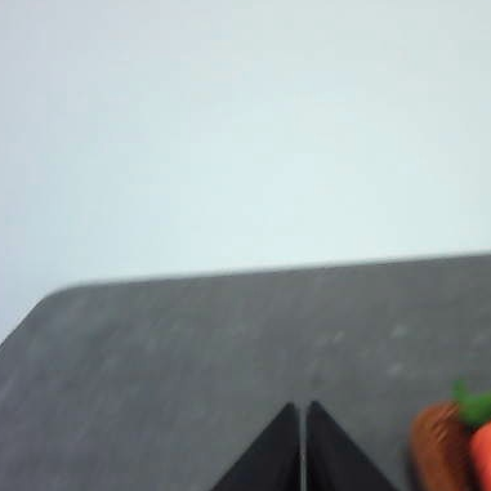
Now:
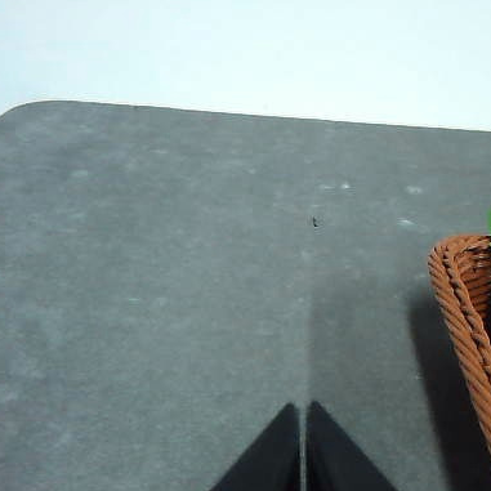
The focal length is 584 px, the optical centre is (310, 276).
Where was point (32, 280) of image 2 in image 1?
[85, 483]
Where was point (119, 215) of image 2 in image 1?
[148, 402]
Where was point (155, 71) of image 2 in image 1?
[162, 249]
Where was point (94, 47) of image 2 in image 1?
[108, 237]
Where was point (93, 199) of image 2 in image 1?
[124, 388]
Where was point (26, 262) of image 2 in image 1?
[77, 465]
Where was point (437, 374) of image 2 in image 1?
out of view
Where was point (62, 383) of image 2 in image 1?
out of view
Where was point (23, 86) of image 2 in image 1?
[49, 277]
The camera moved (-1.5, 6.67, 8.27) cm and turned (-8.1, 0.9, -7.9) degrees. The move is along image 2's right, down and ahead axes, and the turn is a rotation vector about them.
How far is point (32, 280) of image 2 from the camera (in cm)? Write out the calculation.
Same point in image 1: (85, 483)
Lens distortion: small
Without the rotation = (85, 483) rotated by (8.1, -0.9, 7.9) degrees = (62, 363)
Parallax in y = 363 − 280 = 83 px
Pixels from centre = 363 − 276 = 87 px
Depth = (focal length × move down − pixels from centre × move ahead) ÷ parallax = (584 × 6.67 − 87 × 8.27) ÷ 83 = (3895.28 − 719.49) ÷ 83 = 3175.79 ÷ 83 = 38.3 cm
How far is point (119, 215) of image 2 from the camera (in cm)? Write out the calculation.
Same point in image 1: (148, 402)
Lens distortion: small
Without the rotation = (148, 402) rotated by (8.1, -0.9, 7.9) degrees = (131, 295)
Parallax in y = 295 − 215 = 80 px
Pixels from centre = 295 − 276 = 19 px
Depth = (focal length × move down − pixels from centre × move ahead) ÷ parallax = (584 × 6.67 − 19 × 8.27) ÷ 80 = (3895.28 − 157.13) ÷ 80 = 3738.15 ÷ 80 = 46.7 cm
